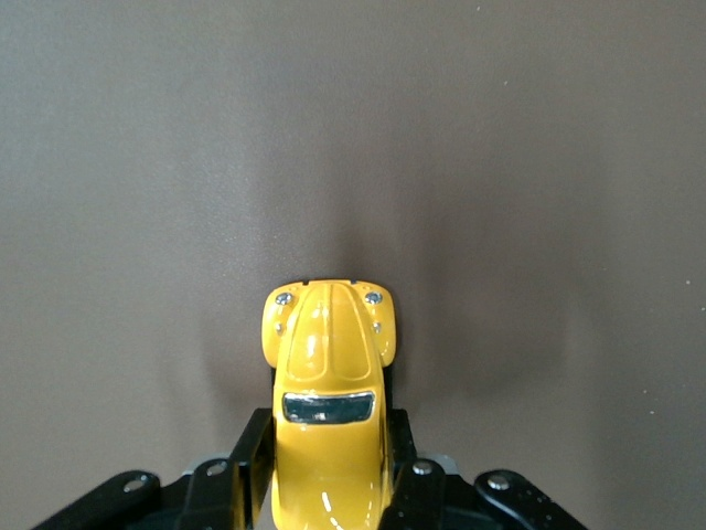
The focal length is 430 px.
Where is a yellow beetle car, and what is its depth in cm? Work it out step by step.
Location: (329, 336)
Endpoints: (273, 404), (385, 404)
Size in the image = 385 - 273 = 112 px
Real size: about 3.9 cm
Distance from the camera = focal length * real size / size in the image = 430 * 3.9 / 112 = 15.0 cm
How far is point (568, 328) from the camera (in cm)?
17.3
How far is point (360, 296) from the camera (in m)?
0.158
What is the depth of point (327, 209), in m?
0.165
